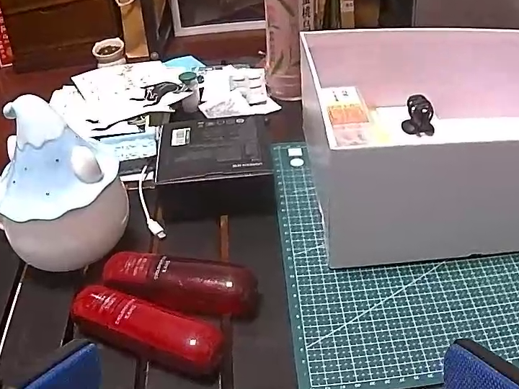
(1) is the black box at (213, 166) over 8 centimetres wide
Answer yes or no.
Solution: yes
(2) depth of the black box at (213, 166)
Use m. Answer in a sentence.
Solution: The z-distance from the camera to the black box at (213, 166) is 0.459 metres.
